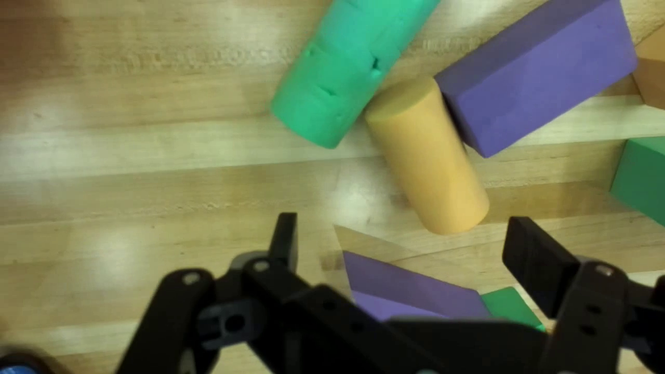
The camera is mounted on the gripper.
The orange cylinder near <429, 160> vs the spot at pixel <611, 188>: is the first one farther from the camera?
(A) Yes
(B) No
B
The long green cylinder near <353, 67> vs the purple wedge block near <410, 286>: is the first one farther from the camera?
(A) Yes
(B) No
B
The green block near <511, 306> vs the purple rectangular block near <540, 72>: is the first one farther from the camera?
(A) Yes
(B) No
A
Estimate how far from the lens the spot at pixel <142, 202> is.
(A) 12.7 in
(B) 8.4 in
B
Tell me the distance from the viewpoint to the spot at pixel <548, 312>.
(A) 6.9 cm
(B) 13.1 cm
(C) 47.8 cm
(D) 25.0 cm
B
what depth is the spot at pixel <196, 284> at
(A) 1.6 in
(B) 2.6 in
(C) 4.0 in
C
